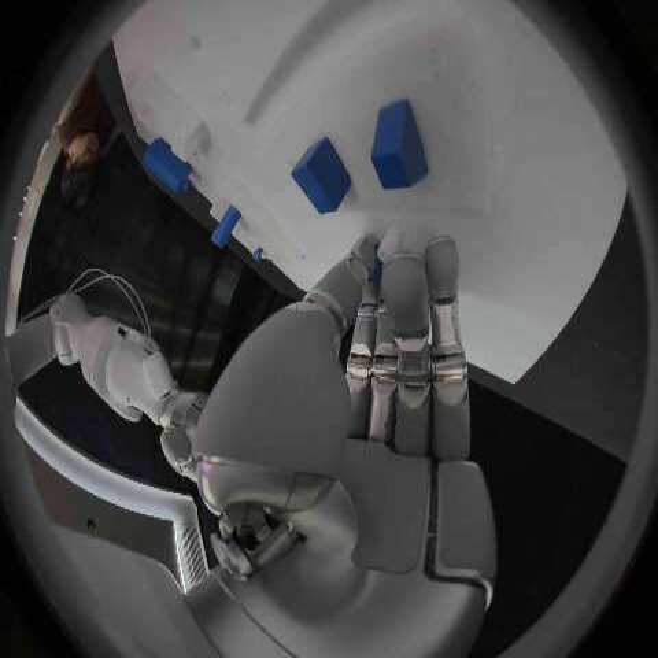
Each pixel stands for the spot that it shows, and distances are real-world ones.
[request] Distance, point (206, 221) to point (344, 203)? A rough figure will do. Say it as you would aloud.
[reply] Fifty-seven centimetres.
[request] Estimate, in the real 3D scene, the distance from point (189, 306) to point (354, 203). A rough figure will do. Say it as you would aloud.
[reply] One hundred thirteen centimetres.
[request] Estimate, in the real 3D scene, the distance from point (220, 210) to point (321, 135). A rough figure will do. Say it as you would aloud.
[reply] Twenty-two centimetres.
